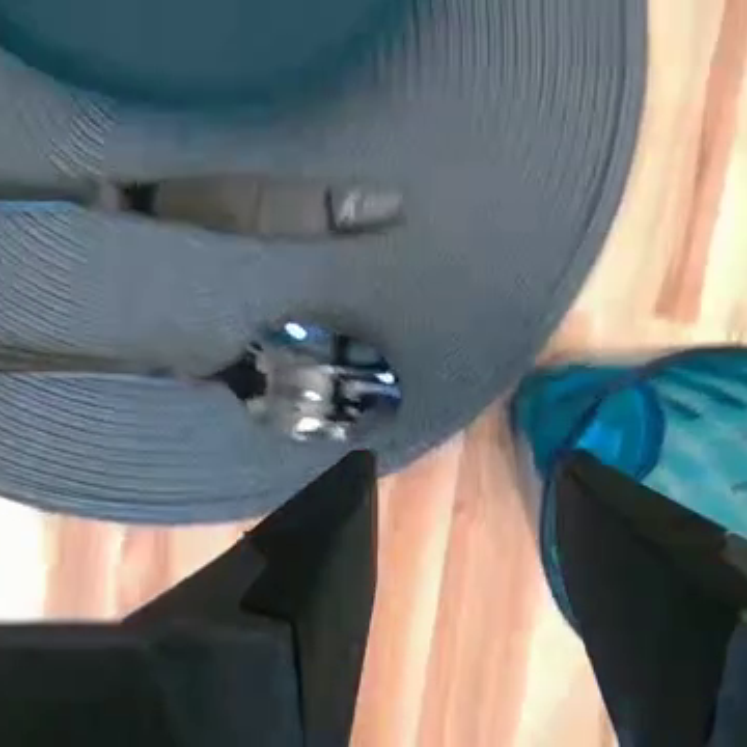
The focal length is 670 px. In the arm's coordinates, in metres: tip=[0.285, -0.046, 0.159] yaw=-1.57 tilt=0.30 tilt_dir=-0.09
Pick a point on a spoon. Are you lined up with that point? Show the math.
Spoon: at (312, 380)
Where the gripper would land: (413, 396)
Offset right in the image ≈ -0.041 m
Offset up in the image ≈ 0.007 m
Image right, in the arm's axes = (cos(yaw), sin(yaw)) = (cos(-1.57), sin(-1.57)) = (0.001, -1.000)
Image up, in the arm's axes = (-sin(yaw), cos(yaw)) = (1.000, 0.001)
Move = offset right * image right + offset up * image up = -0.041 * (0.001, -1.000) + 0.007 * (1.000, 0.001) = (0.007, 0.041) m
Goal = tip + move = (0.285, -0.046) + (0.007, 0.041) = (0.292, -0.005) m
Length of the move = sqrt(0.007^2 + 0.041^2) = 0.042 m
Lined up (within 0.02 m)? 0.042 >= 0.02, so no
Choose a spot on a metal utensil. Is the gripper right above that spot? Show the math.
Metal utensil: at (229, 204)
Where the gripper would land: (413, 396)
Offset right in the image ≈ -0.073 m
Offset up in the image ≈ 0.076 m
Image right, in the arm's axes = (cos(yaw), sin(yaw)) = (cos(-1.57), sin(-1.57)) = (0.001, -1.000)
Image up, in the arm's axes = (-sin(yaw), cos(yaw)) = (1.000, 0.001)
Move = offset right * image right + offset up * image up = -0.073 * (0.001, -1.000) + 0.076 * (1.000, 0.001) = (0.076, 0.073) m
Goal = tip + move = (0.285, -0.046) + (0.076, 0.073) = (0.361, 0.027) m
Length of the move = sqrt(0.076^2 + 0.073^2) = 0.105 m
Lined up (within 0.02 m)? 0.105 >= 0.02, so no
